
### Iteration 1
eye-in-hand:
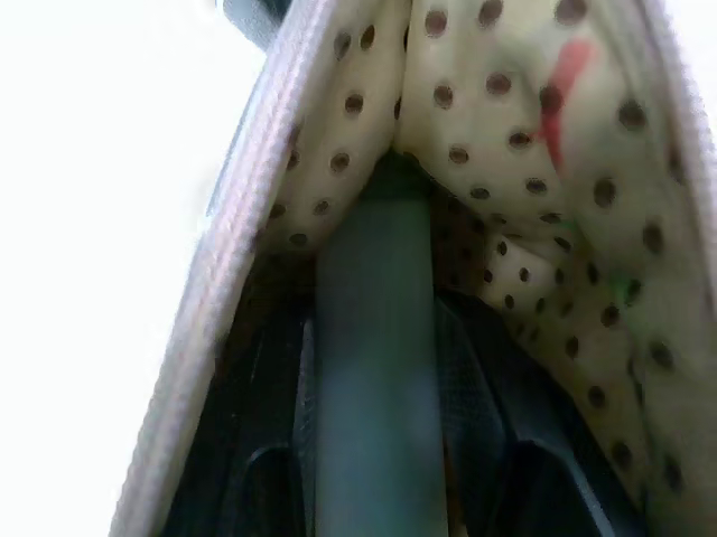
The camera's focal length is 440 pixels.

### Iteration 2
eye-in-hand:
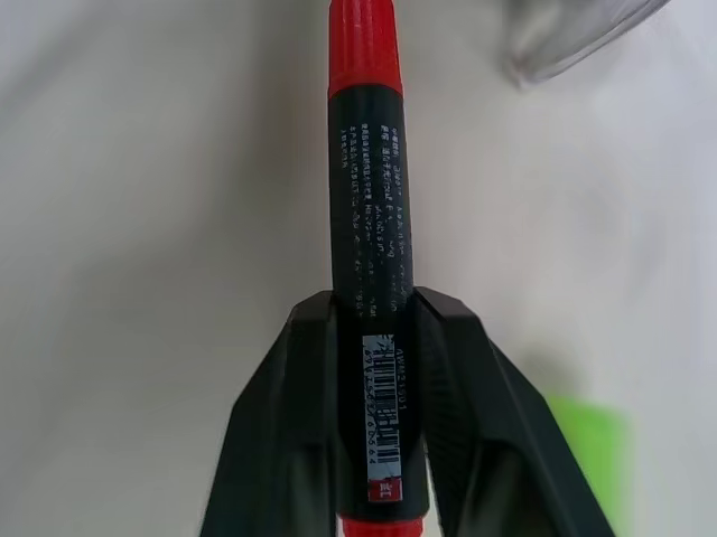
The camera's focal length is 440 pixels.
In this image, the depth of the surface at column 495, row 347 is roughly 7 cm.
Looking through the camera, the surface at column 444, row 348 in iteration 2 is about 7 cm away.
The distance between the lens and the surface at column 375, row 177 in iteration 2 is 9 cm.
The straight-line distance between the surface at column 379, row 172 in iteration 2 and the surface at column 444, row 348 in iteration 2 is 4 cm.
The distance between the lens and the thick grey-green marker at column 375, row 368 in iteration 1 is 8 cm.
